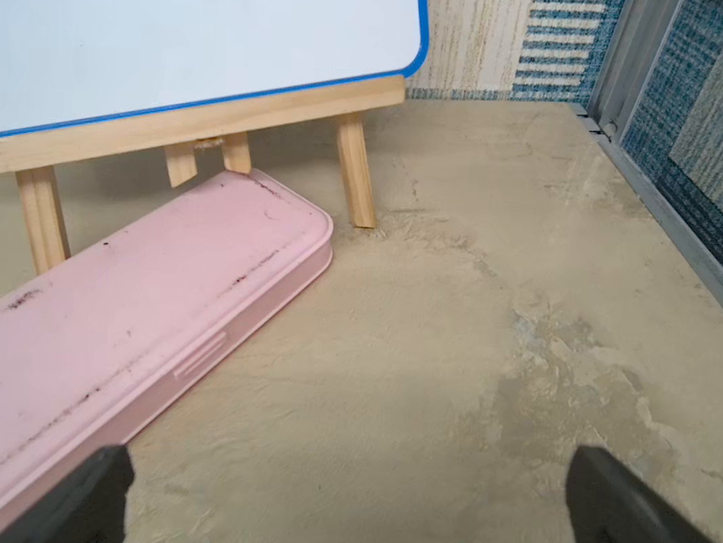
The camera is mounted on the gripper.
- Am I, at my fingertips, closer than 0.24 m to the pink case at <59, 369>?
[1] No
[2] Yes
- [2]
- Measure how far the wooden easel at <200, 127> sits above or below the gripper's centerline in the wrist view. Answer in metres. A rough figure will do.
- 0.02 m up.
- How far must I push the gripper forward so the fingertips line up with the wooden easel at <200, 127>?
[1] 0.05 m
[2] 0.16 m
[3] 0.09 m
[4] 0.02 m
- [2]
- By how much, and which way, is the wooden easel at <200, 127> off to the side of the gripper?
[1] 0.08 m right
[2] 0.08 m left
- [2]
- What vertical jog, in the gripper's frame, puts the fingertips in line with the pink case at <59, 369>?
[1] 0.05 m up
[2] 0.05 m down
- [2]
